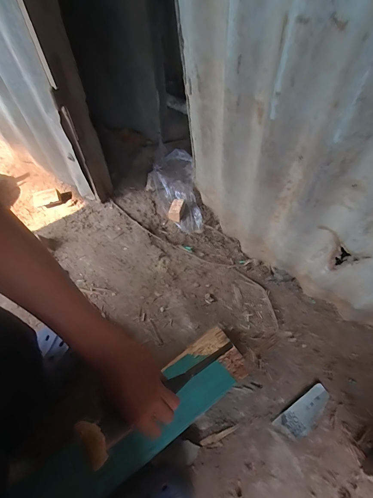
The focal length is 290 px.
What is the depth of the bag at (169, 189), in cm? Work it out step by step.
Edges: (174, 149), (188, 234)
Real size ≈ 20.8 cm
Size in pixels = √((188 - 174)² + (234 - 149)²) = 86 px
Depth = focal length × real size / size in pixels = 290 × 20.8 / 86 = 70.1 cm
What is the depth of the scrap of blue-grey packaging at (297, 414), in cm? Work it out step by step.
Edges: (275, 429), (324, 387)
Real size ≈ 11.2 cm
Size in pixels = √((324 - 275)² + (429 - 387)²) = 65 px
Depth = focal length × real size / size in pixels = 290 × 11.2 / 65 = 50.0 cm
